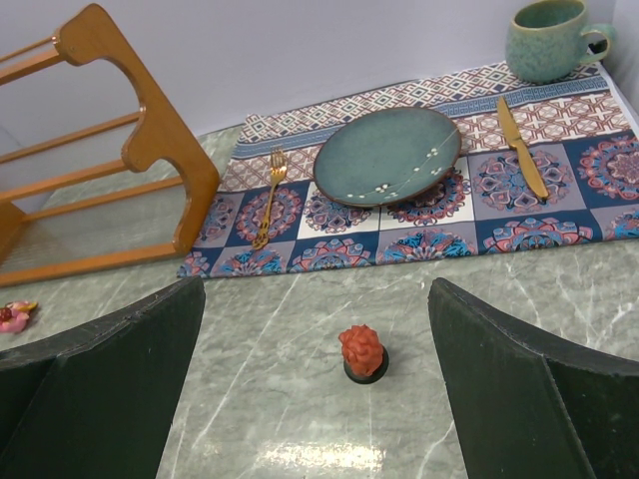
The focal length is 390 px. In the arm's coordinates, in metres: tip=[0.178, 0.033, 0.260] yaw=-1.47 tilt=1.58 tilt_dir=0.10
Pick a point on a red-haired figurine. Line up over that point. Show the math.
Red-haired figurine: pixel (364, 354)
Going straight down, the gripper lands at: (427, 444)
Error right in the image ≈ -0.038 m
Error up in the image ≈ 0.066 m
Image right, in the arm's axes = (cos(yaw), sin(yaw)) = (cos(-1.47), sin(-1.47)) = (0.101, -0.995)
Image up, in the arm's axes = (-sin(yaw), cos(yaw)) = (0.995, 0.101)
Move = error right * image right + error up * image up = -0.038 * (0.101, -0.995) + 0.066 * (0.995, 0.101) = (0.062, 0.044) m
Target = tip + move = (0.178, 0.033) + (0.062, 0.044) = (0.240, 0.077) m
Length of the move = sqrt(0.062^2 + 0.044^2) = 0.076 m
Already lined up (within 0.02 m)? 0.076 >= 0.02, so no
